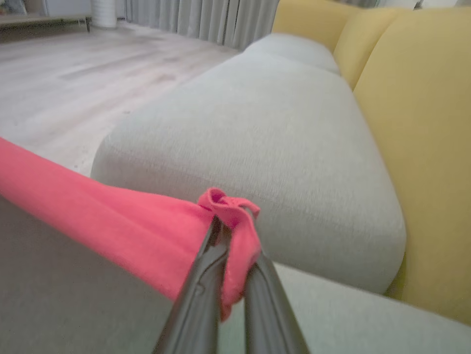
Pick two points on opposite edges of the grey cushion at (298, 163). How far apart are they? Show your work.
Actual span ≈ 50.1 cm
Opposite edges: (158, 100), (400, 210)
Span in the image = √((400 − 158)² + (210 − 100)²) = 266 px
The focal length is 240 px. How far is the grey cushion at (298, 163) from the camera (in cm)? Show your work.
Depth = focal length × actual span ÷ span in the image = 240 × 50.1 ÷ 266 = 45.2 cm
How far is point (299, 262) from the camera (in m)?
0.372
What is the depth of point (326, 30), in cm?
200.3
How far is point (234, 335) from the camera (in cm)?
17.2
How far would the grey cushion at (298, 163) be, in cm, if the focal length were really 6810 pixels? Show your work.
Depth = focal length × actual span ÷ span in the image = 6810 × 50.1 ÷ 266 = 1282.6 cm
